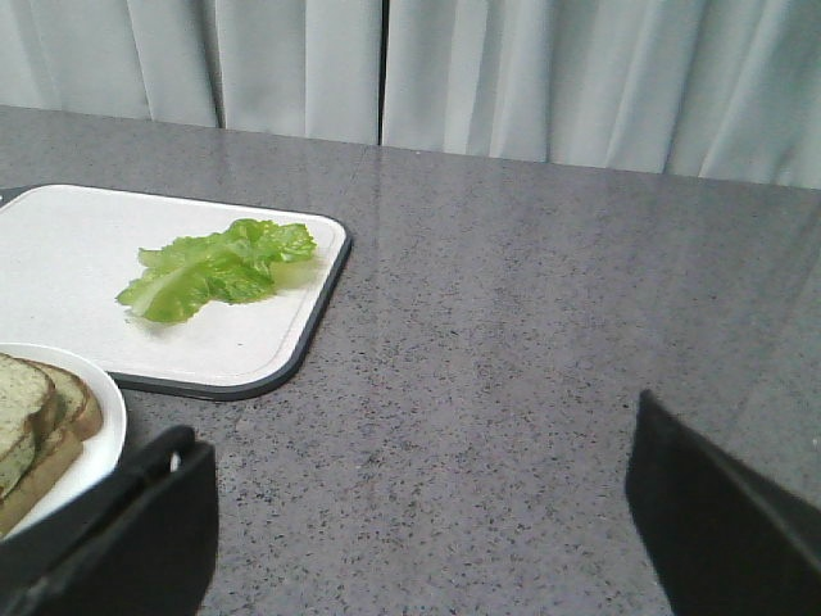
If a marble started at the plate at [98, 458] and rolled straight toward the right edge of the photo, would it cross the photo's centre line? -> Yes
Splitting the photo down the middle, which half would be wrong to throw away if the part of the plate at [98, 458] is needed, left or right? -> Left
